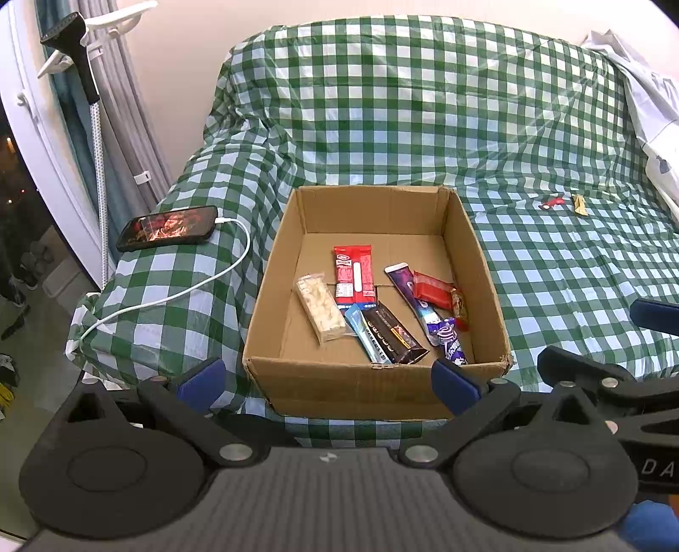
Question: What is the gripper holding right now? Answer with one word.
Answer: Nothing

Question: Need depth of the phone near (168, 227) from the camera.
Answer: About 40.7cm.

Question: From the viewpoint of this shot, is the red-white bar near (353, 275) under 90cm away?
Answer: Yes.

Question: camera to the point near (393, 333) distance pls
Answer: About 40.4cm.

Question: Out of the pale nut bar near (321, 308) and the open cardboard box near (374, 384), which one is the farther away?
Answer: The pale nut bar.

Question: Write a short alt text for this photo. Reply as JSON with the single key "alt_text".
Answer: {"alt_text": "An open cardboard box of wrapped snacks on a seat draped in green and white checked cloth, with a phone on a white cable to the left and black gripper parts in the foreground."}

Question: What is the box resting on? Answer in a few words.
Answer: A sofa with a checked cover

